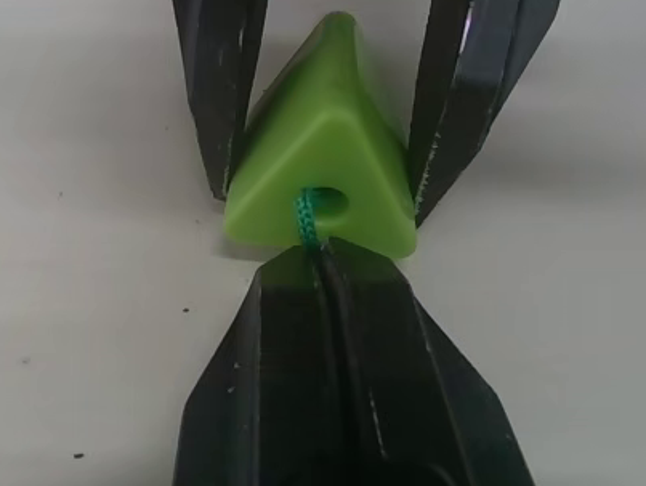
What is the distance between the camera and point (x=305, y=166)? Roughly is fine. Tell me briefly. Maybe 9 cm.
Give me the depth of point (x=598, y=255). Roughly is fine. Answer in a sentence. That's 12 cm.
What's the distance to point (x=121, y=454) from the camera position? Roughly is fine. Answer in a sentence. It's about 9 cm away.
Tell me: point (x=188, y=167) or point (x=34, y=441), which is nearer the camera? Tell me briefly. Point (x=34, y=441), I think.
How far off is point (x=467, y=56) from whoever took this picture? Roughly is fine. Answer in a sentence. It's roughly 9 cm from the lens.
